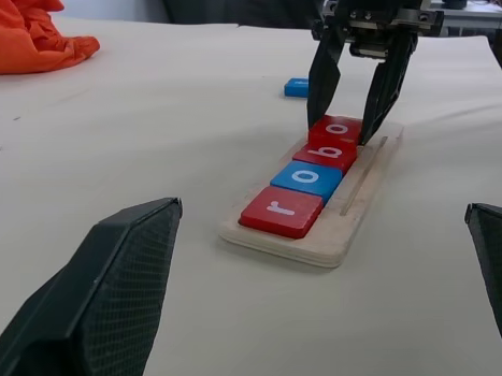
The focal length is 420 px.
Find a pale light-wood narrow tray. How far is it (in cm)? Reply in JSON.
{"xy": [323, 248], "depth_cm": 18.6}
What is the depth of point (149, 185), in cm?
24.4
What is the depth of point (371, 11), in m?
0.24
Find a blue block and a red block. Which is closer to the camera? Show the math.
Blue block: pixel (311, 178), depth ≈ 22.8 cm
Red block: pixel (285, 213), depth ≈ 20.1 cm
Depths: 20.1 < 22.8
Closer: red block
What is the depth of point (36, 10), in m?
0.48
